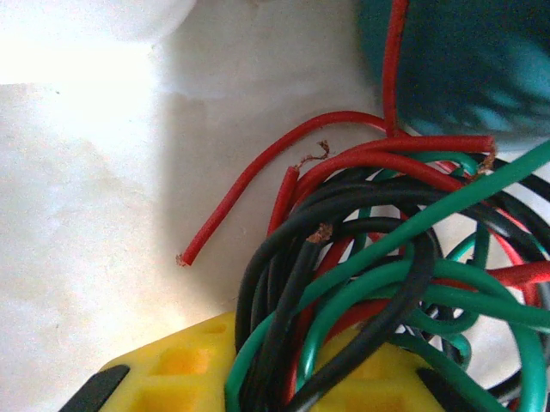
Judging by depth only, is the spot at (113,346) nearer to the viewer than the spot at (318,353)? True or false? -> False.
Judging by depth only, is the spot at (56,189) nearer to the viewer than the spot at (332,75)? True or false? -> True.
Estimate depth: the spot at (128,228). A rough figure will do. -> Around 9cm.
camera to the spot at (122,184) distance pls
A rough figure will do. -> Around 9cm.
